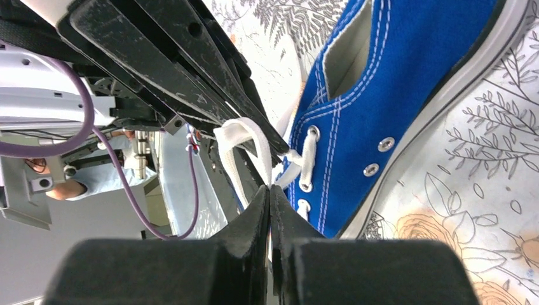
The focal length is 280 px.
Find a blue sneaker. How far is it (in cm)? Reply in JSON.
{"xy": [407, 55], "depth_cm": 10.2}
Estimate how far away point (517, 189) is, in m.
0.123
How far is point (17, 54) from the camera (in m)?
0.231
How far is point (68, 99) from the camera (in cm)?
35.4
